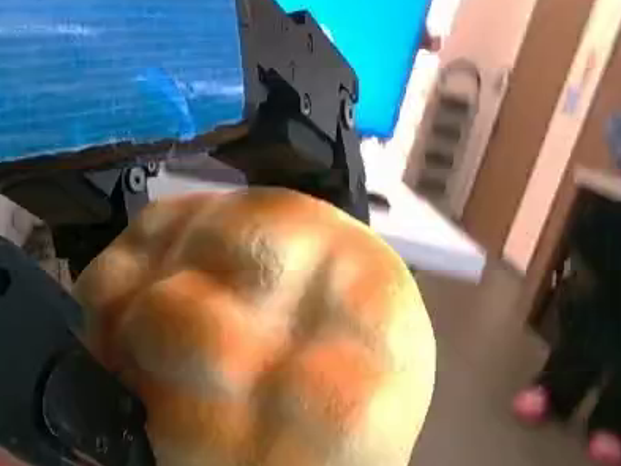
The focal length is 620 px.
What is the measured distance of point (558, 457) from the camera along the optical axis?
6.555 feet

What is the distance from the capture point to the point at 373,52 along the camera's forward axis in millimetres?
1276

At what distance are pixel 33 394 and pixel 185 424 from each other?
2.5cm

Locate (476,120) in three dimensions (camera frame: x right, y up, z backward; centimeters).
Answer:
(114.7, 78.5, -445.2)

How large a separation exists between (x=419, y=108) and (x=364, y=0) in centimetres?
337.9

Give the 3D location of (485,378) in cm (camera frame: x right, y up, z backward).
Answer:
(65.7, -55.0, -243.1)

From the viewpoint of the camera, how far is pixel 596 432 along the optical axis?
2118 millimetres

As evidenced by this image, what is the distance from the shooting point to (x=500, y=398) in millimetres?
2278

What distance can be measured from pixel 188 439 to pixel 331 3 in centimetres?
122.1

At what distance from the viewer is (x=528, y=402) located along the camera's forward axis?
2196 mm

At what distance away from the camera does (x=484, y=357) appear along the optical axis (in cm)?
262.9

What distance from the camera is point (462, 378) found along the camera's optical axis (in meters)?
2.364

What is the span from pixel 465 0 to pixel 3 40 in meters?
4.796

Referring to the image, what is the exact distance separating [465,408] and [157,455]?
2166mm

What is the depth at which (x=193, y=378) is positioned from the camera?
0.096 m

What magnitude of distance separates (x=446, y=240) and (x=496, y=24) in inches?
144.87

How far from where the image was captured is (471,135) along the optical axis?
4.508m

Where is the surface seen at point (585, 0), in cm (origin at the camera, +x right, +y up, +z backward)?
(152.6, 129.9, -359.2)
